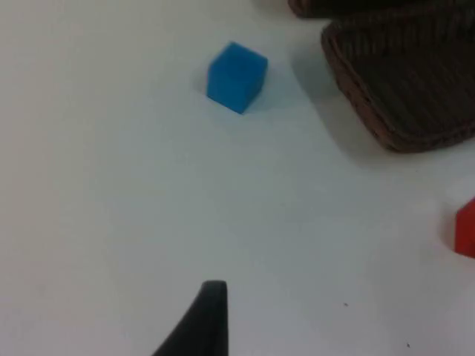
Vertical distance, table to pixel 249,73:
48 millimetres
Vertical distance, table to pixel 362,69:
16 millimetres
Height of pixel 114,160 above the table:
0 millimetres
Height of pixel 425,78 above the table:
15 millimetres
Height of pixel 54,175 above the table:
0 millimetres
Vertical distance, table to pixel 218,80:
34 millimetres
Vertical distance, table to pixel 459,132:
63 millimetres
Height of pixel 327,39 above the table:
62 millimetres
